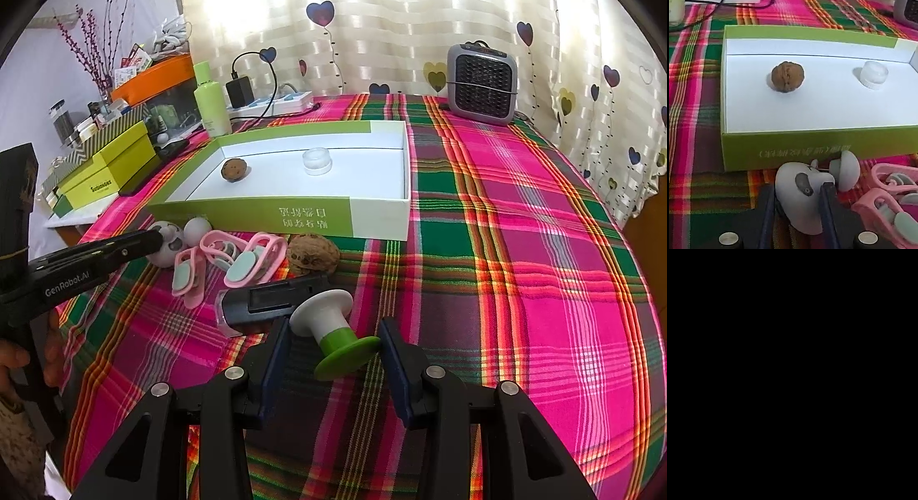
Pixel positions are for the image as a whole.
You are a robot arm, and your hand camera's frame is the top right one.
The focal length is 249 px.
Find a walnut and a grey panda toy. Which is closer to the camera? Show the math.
Walnut: pixel (787, 76), depth ≈ 20.2 cm
Grey panda toy: pixel (799, 201), depth ≈ 11.5 cm
Compare the depths: 11.5 < 20.2
Closer to the camera: grey panda toy
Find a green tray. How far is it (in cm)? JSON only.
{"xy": [837, 145], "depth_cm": 15.6}
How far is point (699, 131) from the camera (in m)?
0.17
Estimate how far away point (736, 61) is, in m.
0.24
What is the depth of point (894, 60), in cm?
29.5
